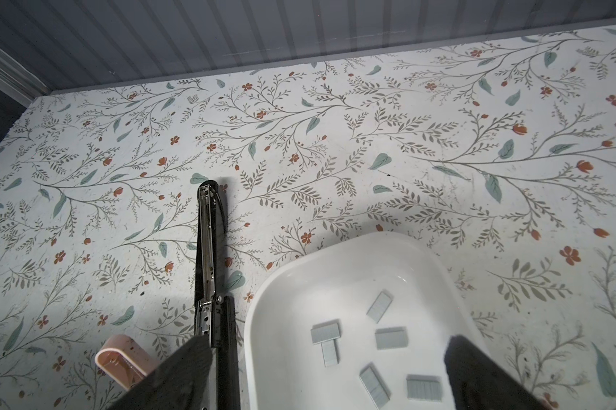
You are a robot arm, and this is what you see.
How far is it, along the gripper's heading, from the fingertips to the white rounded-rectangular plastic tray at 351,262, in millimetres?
About 121 mm.

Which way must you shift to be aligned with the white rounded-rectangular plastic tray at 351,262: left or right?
The answer is right.

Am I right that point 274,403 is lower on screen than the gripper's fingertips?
Yes.

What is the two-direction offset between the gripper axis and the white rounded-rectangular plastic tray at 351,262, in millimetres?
Move the gripper 24 mm right and 56 mm down.

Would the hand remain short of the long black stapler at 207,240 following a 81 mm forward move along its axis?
yes

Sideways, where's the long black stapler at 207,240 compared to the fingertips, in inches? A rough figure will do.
5 in left, more or less.

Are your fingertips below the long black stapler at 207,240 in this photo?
Yes.

